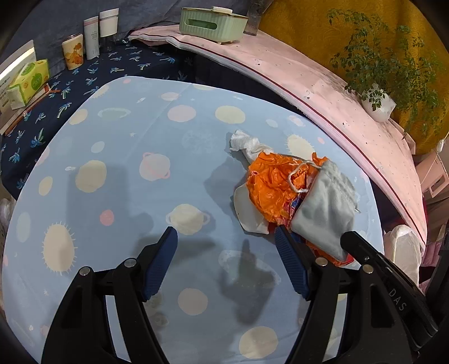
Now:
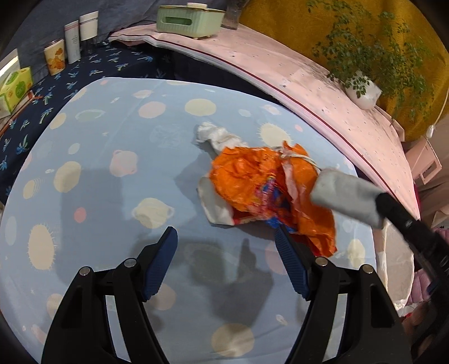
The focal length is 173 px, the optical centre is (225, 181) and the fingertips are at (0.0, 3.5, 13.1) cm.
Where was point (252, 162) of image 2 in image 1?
[285, 174]
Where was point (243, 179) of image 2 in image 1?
[275, 191]
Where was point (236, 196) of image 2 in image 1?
[268, 207]
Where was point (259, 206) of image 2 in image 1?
[286, 220]
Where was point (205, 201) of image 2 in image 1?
[241, 209]
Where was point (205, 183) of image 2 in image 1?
[242, 191]
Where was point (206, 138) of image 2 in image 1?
[241, 147]
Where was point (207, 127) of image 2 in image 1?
[239, 136]
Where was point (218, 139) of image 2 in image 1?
[252, 149]
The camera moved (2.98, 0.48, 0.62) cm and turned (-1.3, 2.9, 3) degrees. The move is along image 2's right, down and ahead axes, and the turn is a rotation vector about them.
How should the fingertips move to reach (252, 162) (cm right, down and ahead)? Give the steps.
Same point in image 1: (285, 174)
Lens distortion: too large to triangulate
Depth ≈ 15.8 cm
Right of the camera = (x − centre x) × depth ÷ focal length = (252 − 225) × 15.8 ÷ 173 = 2.5 cm
Down from the camera = (y − centre y) × depth ÷ focal length = (162 − 181) × 15.8 ÷ 173 = -1.7 cm
Offset = (right, down, depth) − fingertips = (2.5, -1.7, 15.8) − (0.0, 3.5, 13.1) = (2.5, -5.2, 2.7) cm
Between the fingers? no
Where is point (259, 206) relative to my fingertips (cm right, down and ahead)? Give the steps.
Same point in image 1: (286, 220)
Lens distortion: too large to triangulate
Depth ≈ 14.2 cm
Right of the camera = (x − centre x) × depth ÷ focal length = (259 − 225) × 14.2 ÷ 173 = 2.8 cm
Down from the camera = (y − centre y) × depth ÷ focal length = (206 − 181) × 14.2 ÷ 173 = 2.1 cm
Offset = (right, down, depth) − fingertips = (2.8, 2.1, 14.2) − (0.0, 3.5, 13.1) = (2.8, -1.4, 1.1) cm
Between the fingers? maybe
